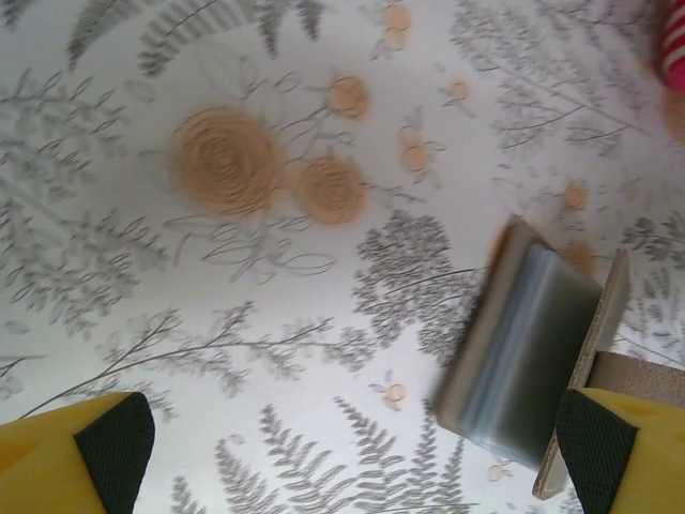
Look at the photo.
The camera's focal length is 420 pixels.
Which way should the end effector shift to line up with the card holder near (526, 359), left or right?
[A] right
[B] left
[A] right
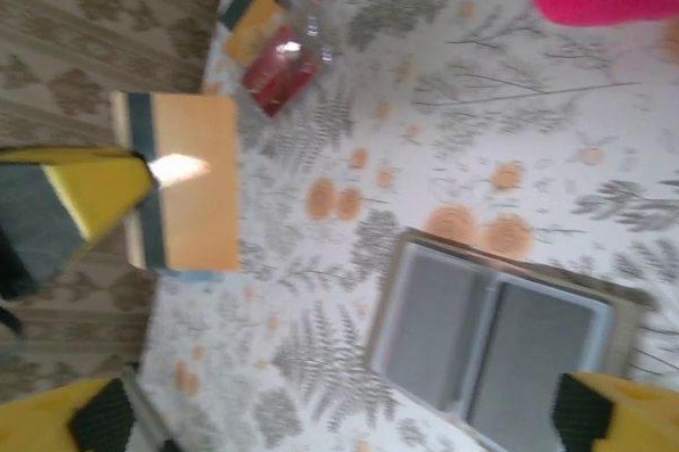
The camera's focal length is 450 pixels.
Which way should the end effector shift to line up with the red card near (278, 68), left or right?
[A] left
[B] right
[A] left
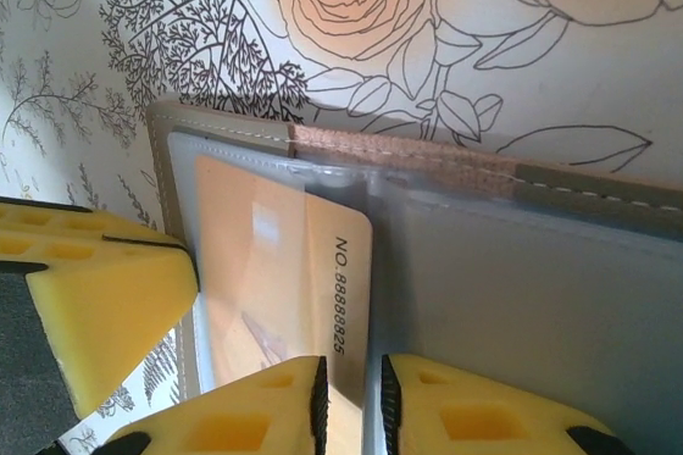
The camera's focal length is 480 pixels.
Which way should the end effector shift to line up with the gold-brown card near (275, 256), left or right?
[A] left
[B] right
[A] left
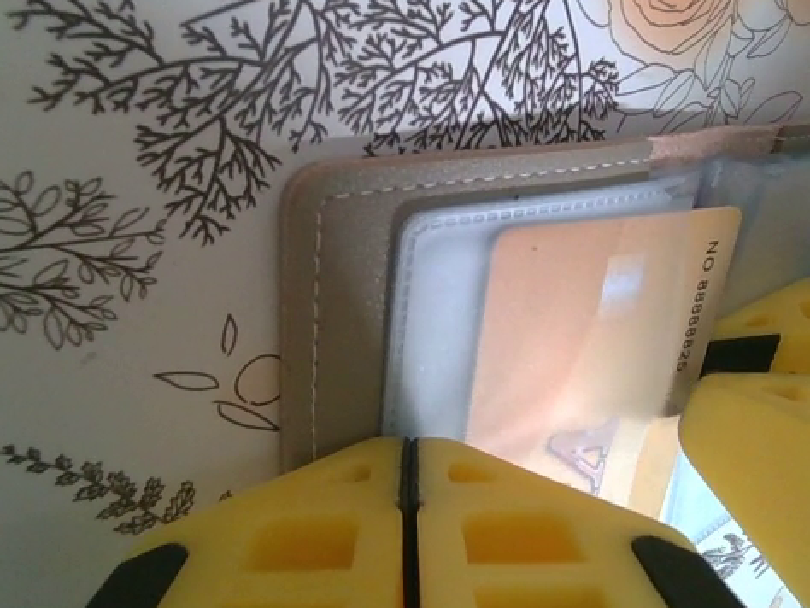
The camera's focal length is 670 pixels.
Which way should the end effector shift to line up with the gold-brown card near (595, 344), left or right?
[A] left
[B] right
[B] right
